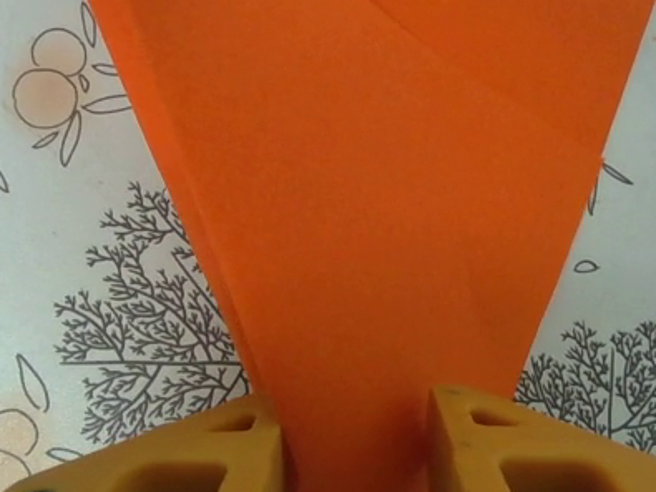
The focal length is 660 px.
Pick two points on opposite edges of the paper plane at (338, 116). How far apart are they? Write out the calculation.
Physical size ≈ 8.2 cm
Opposite edges: (106, 37), (585, 202)
Size in pixels = √((585 − 106)² + (202 − 37)²) = 507 px
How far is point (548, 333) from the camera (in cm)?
10.7
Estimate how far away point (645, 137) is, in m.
0.110
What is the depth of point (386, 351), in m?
0.093
